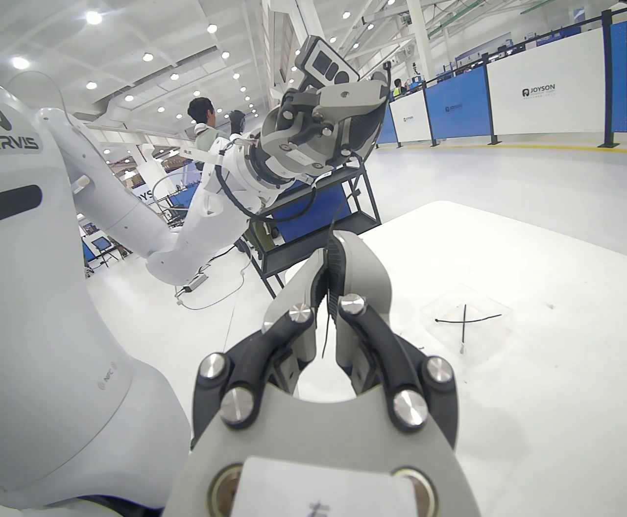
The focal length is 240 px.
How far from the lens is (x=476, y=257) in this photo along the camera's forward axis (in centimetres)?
49.9

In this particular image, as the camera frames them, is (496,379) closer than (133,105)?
Yes

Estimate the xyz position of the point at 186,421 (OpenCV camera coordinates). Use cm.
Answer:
(-26.5, 33.0, 42.6)

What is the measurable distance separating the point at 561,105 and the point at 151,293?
529.5 centimetres

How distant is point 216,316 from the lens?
2.17m

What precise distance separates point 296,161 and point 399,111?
513.7cm

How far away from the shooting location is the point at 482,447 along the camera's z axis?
239mm

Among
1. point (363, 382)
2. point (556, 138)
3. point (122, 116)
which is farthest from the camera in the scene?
point (122, 116)

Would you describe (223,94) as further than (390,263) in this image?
Yes

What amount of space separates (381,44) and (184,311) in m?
6.30

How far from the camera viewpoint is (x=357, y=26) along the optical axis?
4.73 meters

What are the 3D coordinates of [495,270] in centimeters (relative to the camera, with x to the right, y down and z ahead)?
(33.3, 3.7, 44.9)

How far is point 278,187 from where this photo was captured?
0.28 meters

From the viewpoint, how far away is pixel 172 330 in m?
2.20

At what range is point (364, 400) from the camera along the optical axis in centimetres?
6.2

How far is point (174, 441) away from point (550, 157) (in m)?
3.35

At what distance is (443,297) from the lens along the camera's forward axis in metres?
0.44
